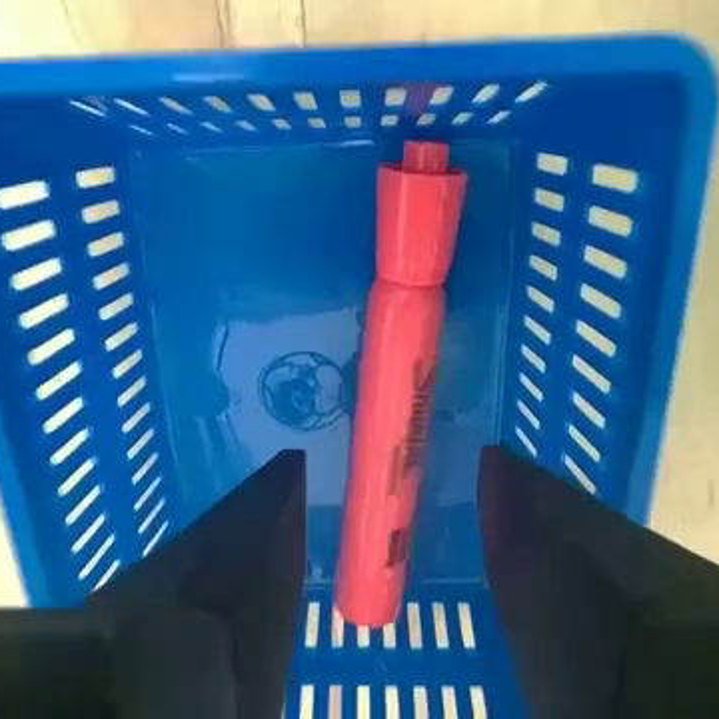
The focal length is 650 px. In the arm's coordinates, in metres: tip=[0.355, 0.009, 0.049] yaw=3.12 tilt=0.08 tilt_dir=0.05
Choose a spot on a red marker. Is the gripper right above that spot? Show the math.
Red marker: pixel (396, 400)
Where the gripper would land: (393, 391)
Offset right in the picture ≈ 0.001 m
Offset up in the picture ≈ -0.002 m
Picture right, in the arm's axes = (cos(yaw), sin(yaw)) = (cos(3.12), sin(3.12)) = (-1.000, 0.022)
Picture up, in the arm's axes = (-sin(yaw), cos(yaw)) = (-0.022, -1.000)
Move = offset right × picture right + offset up × picture up = 0.001 × (-1.000, 0.022) + (-0.002) × (-0.022, -1.000) = (-0.001, 0.002) m
Target = tip + move = (0.355, 0.009) + (-0.001, 0.002) = (0.354, 0.011) m
Distance to move = √((-0.001)² + 0.002²) = 0.002 m
Lined up (within 0.02 m)? 0.002 < 0.02, so yes
